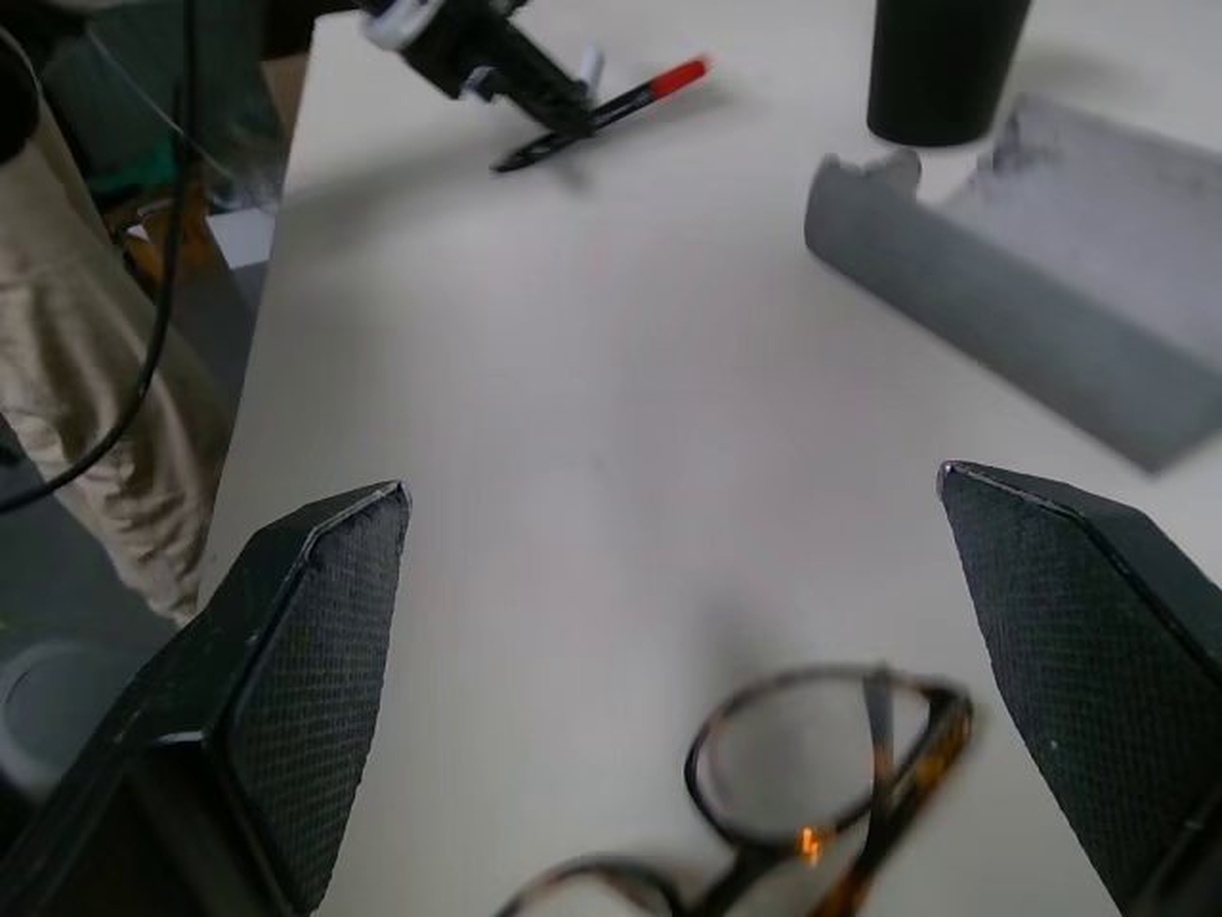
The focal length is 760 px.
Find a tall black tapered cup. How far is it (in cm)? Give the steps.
Position in the image: (913, 90)
Edge pixels: (873, 65), (1005, 76)
Apparent size = sqrt((1005 - 873)^2 + (76 - 65)^2) = 132 px
Actual size ≈ 6.1 cm
Depth = focal length * actual size / apparent size = 760 * 6.1 / 132 = 35.1 cm
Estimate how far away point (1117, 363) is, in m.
0.212
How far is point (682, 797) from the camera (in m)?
0.156
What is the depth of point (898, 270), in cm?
26.3
